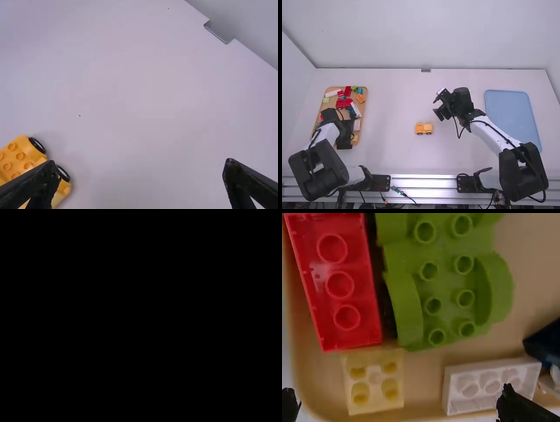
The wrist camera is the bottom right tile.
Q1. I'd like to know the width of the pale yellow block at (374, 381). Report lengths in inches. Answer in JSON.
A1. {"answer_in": 1.2}

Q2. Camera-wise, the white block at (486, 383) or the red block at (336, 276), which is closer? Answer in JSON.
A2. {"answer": "red block"}

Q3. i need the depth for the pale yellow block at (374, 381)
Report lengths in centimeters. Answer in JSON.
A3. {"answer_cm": 11.1}

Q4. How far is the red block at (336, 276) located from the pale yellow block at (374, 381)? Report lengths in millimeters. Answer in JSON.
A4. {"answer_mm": 57}

